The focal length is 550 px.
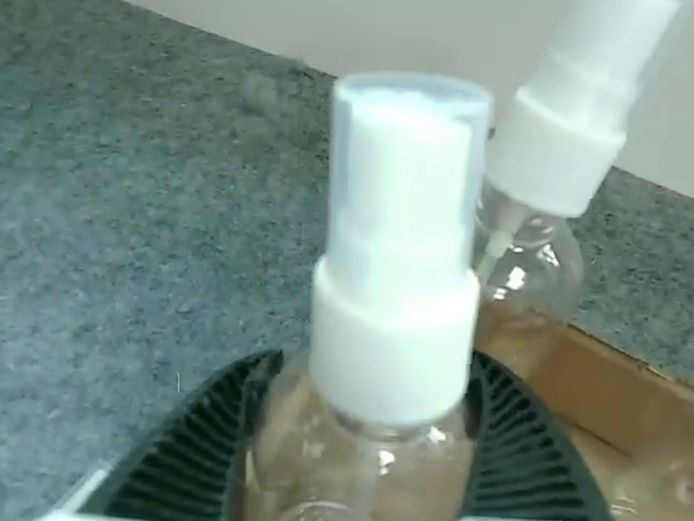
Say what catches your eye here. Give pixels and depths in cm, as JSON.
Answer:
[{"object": "capped bottle", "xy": [398, 270], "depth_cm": 7.1}]

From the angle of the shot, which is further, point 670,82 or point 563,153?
point 670,82

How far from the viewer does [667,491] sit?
17.4 centimetres

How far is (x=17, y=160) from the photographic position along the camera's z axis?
25.6 cm

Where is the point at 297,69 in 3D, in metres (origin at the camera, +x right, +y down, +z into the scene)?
(-0.029, -0.112, 0.323)

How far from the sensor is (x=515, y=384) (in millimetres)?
104

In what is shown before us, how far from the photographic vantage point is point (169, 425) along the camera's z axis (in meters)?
0.089

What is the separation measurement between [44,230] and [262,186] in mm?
93

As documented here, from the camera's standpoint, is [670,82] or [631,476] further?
[670,82]

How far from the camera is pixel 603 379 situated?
0.566 feet

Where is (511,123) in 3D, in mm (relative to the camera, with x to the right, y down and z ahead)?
(30, -25, 99)

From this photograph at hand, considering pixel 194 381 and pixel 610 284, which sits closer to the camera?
pixel 194 381

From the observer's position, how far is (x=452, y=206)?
0.068m

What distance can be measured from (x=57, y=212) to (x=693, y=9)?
0.925 ft

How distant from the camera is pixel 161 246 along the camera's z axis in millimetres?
230

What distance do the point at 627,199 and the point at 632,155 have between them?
0.98 inches

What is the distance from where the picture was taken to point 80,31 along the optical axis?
33.1 cm

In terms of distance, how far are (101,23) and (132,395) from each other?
25.5 cm
